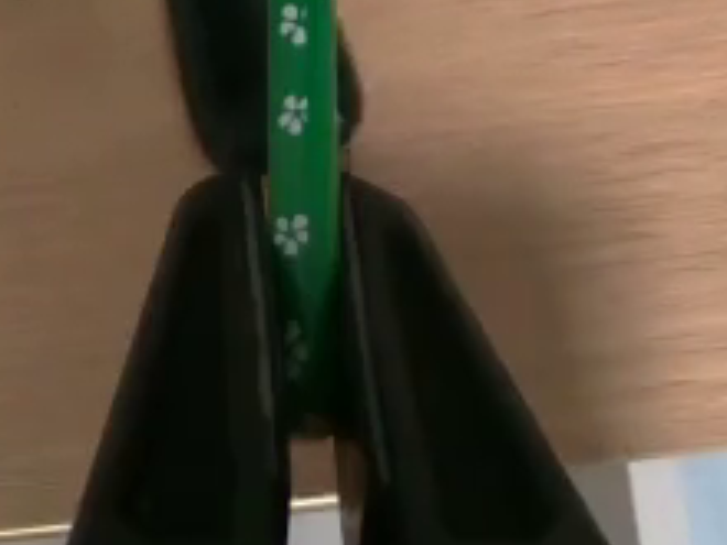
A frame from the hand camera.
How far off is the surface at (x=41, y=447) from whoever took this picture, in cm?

15.3 cm

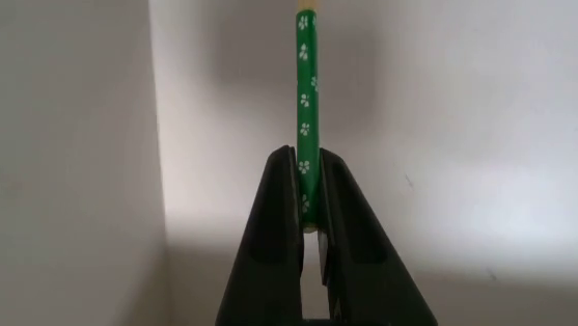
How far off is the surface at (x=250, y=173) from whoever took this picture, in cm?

22.4 cm

